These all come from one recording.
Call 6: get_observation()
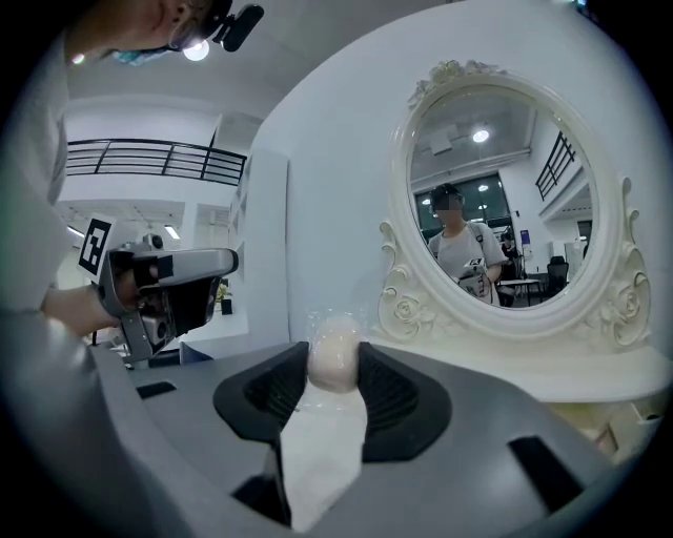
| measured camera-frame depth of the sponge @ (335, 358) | 0.09 m |
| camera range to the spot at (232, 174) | 2.60 m |
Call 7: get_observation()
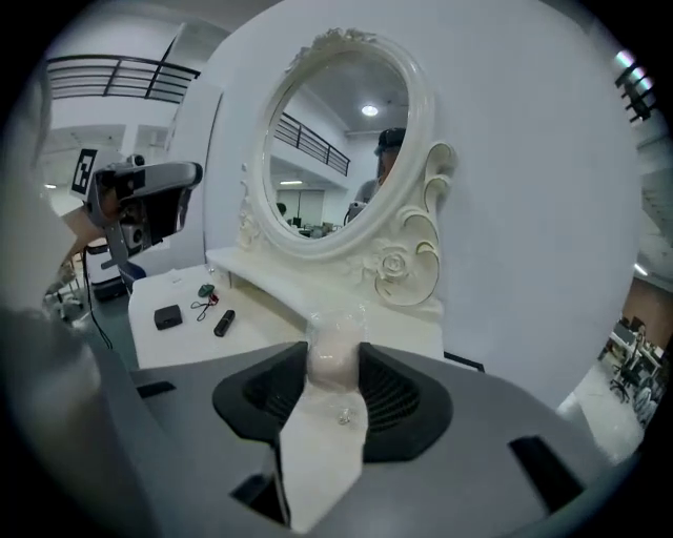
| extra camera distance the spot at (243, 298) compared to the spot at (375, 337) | 0.18 m |
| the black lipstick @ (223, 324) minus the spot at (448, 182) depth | 0.07 m |
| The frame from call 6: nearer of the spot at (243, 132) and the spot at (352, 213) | The spot at (352, 213) |
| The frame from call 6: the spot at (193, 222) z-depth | 2.02 m |
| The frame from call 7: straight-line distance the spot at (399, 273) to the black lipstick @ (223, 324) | 0.37 m |
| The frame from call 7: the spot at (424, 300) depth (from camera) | 0.28 m |
